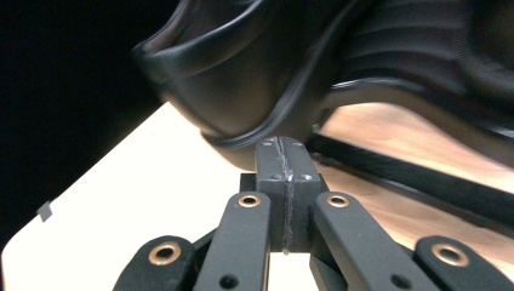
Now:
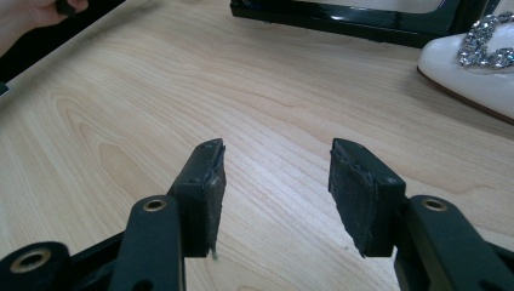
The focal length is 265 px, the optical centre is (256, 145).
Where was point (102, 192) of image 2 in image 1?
out of view
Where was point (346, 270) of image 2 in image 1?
out of view
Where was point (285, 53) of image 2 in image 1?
hidden
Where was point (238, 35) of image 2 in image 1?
hidden
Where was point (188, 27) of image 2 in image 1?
hidden
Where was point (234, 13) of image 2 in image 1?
hidden
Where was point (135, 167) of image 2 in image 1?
out of view
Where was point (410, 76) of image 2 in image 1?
out of view
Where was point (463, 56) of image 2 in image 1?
out of view
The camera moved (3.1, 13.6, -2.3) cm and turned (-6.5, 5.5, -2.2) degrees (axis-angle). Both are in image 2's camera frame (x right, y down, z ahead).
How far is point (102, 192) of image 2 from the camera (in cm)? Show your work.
Match in image 1: out of view, so can't triangulate
Depth ~ 22.6 cm
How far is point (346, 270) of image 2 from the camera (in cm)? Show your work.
Match in image 1: out of view, so can't triangulate
Depth ~ 14.0 cm
